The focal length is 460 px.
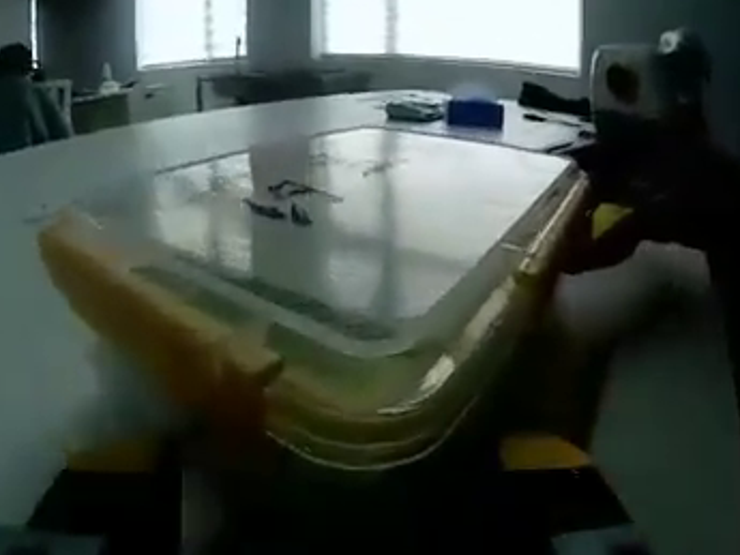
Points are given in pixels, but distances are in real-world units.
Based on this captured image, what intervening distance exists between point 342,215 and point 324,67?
279.0 cm

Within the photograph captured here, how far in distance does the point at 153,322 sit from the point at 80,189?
54.0cm

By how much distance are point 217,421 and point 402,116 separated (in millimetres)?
1019

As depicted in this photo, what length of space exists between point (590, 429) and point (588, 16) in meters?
2.197

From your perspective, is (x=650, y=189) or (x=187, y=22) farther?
(x=187, y=22)

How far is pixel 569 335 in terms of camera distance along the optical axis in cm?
23.5

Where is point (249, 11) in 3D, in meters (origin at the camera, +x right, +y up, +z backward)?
(-0.815, 1.826, -2.664)

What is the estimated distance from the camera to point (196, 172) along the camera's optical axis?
0.474ft

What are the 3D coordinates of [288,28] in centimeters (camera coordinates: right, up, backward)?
(-51.2, 159.6, -257.5)

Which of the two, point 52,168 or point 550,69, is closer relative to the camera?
point 52,168

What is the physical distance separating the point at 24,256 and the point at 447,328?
0.380 meters

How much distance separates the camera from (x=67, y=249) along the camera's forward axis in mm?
87

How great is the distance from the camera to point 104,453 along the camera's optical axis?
0.064 m

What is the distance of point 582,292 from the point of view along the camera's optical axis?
0.279 meters

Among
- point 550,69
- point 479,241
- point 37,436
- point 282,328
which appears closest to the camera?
point 282,328

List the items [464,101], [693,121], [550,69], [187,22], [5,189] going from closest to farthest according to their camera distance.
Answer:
[693,121], [5,189], [464,101], [550,69], [187,22]

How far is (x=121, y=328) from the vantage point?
7.8 cm

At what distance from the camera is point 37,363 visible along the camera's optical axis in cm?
18.8

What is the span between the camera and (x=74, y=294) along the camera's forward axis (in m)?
0.089

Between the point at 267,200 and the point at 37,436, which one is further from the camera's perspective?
the point at 37,436

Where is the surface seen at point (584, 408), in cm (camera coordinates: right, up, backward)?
(7.9, -5.0, -15.0)

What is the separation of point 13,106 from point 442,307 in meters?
1.364

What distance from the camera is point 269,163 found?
0.516ft
